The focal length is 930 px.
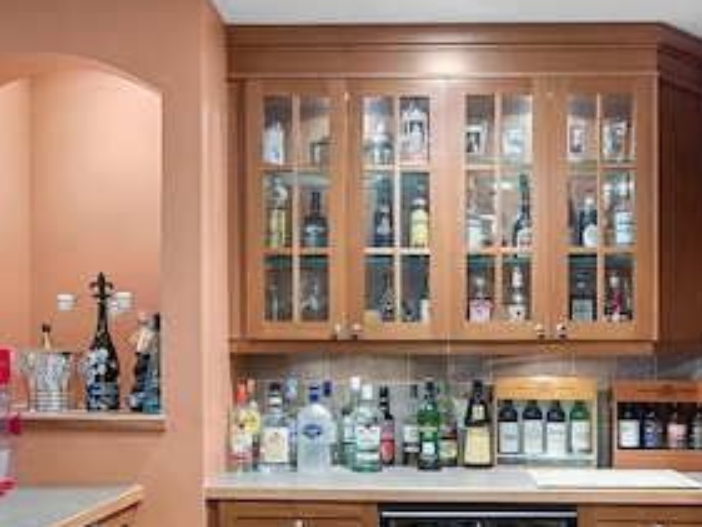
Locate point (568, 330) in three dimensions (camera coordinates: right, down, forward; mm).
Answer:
(765, 240, 3224)

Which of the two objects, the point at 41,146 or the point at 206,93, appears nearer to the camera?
the point at 206,93

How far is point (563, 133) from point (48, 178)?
192 cm

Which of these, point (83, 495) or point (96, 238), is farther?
point (96, 238)

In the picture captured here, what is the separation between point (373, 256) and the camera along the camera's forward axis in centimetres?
332

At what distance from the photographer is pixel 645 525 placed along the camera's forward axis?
2815 millimetres

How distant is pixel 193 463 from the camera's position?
9.52 ft

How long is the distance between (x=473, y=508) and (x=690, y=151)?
152cm

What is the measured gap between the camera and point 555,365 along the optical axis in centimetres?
349

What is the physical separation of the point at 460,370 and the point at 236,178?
1.09 metres

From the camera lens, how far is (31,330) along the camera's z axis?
11.8ft

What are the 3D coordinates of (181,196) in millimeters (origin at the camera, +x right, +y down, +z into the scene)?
(-529, -203, 2985)

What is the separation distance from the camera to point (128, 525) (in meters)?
2.84

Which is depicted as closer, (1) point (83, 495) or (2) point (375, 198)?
(1) point (83, 495)

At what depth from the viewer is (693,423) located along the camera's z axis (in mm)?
3367

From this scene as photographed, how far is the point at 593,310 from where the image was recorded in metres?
3.25

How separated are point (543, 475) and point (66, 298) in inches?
68.1

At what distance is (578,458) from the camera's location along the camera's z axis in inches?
134

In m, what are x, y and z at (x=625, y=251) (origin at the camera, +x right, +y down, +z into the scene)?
(0.97, -0.04, 3.26)

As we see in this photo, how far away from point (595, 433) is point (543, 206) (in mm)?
889

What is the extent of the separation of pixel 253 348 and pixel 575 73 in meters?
1.49
